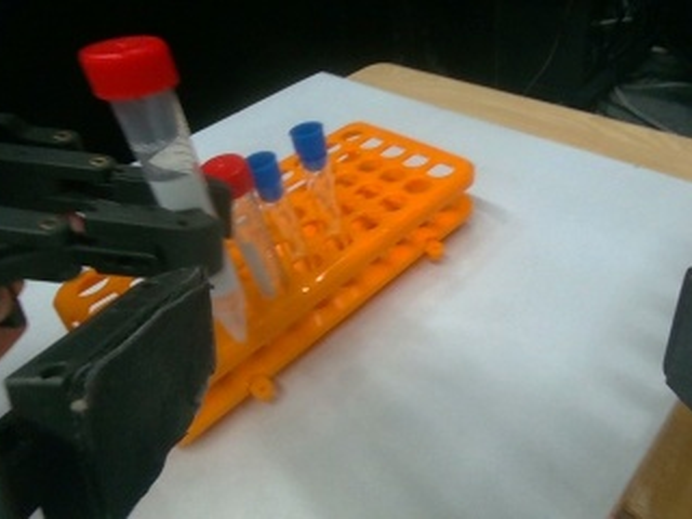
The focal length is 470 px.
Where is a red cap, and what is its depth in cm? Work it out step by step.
Position in the image: (128, 63)
Edges: (86, 78), (170, 57)
Apparent span = sqrt((170 - 86)^2 + (78 - 57)^2) = 87 px
True span ≈ 2.2 cm
Depth = focal length * true span / apparent span = 470 * 2.2 / 87 = 11.9 cm
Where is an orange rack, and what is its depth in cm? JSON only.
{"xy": [403, 178], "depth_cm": 30.7}
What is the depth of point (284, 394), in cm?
25.5
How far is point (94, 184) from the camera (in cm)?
16.3
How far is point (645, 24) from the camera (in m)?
1.728
